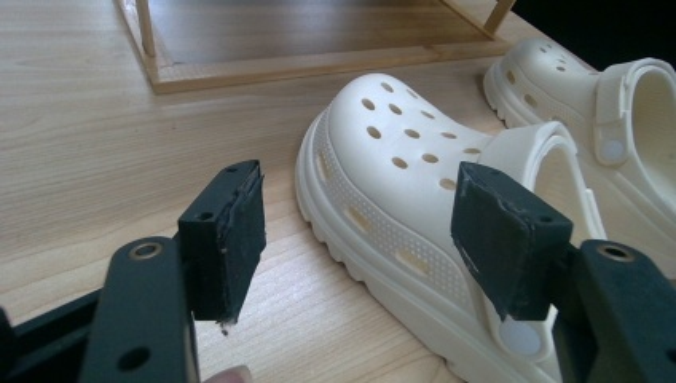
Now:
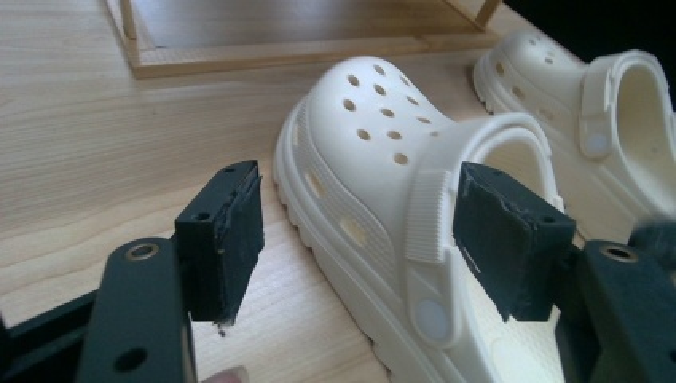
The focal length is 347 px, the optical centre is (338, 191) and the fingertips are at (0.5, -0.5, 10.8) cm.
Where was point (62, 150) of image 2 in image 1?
[88, 166]
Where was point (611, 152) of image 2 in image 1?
[627, 159]
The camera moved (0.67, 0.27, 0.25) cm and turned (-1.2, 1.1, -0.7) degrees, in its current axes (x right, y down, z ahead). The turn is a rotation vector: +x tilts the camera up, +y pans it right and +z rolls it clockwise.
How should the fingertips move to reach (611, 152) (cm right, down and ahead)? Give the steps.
In image 1: (627, 159)
Lens distortion: small
Without the rotation = (627, 159) rotated by (1.2, -1.1, 0.7) degrees = (617, 156)
Disparity in x = 617 - 611 = 6 px, too small to triangulate
Depth: about 25.9 cm
Right of the camera: about 20.6 cm
Down from the camera: about -3.0 cm
Offset = (right, down, depth) - fingertips = (20.6, -3.0, 25.9) - (0.5, -0.5, 10.8) = (20.1, -2.5, 15.1) cm
Between the fingers? no
